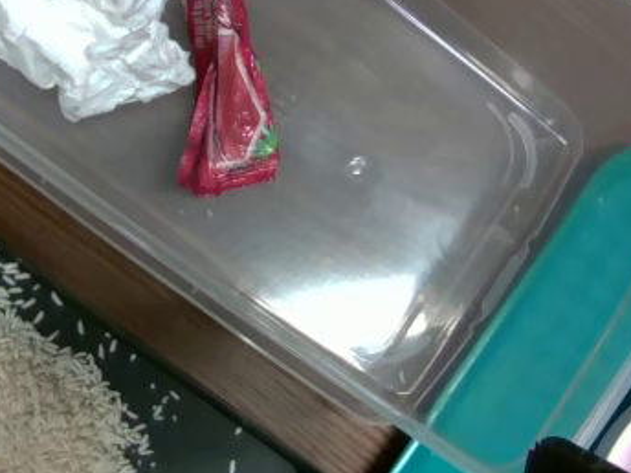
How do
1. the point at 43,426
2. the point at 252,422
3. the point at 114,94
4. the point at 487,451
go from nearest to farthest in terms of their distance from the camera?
the point at 114,94, the point at 43,426, the point at 252,422, the point at 487,451

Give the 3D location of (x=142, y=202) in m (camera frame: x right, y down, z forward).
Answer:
(-0.081, -0.016, 0.269)

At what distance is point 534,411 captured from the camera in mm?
311

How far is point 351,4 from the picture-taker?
0.302 m

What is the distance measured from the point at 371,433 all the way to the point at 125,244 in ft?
0.487

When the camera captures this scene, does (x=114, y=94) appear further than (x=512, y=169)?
No

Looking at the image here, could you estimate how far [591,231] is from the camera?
32.6 centimetres

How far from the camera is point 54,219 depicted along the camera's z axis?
26.0 cm

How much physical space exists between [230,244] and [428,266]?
9.9 centimetres

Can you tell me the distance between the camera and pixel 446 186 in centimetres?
30.8

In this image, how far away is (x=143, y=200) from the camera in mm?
269

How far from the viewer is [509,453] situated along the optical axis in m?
0.305

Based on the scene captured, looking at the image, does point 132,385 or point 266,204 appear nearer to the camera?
point 132,385

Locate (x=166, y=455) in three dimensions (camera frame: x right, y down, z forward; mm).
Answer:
(-68, 100, 263)

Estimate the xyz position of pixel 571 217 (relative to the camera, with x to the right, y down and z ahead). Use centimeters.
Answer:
(12.8, -0.9, 31.8)

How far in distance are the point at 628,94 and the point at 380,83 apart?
0.108 m

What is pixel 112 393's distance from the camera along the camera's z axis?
0.259 metres

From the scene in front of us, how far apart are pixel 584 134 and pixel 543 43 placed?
0.060 meters

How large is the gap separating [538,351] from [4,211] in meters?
0.268

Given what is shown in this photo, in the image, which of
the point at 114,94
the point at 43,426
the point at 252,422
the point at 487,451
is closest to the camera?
the point at 114,94

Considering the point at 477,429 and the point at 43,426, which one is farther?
the point at 477,429

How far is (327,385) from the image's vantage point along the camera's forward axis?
11.24 inches

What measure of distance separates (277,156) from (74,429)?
5.99 inches
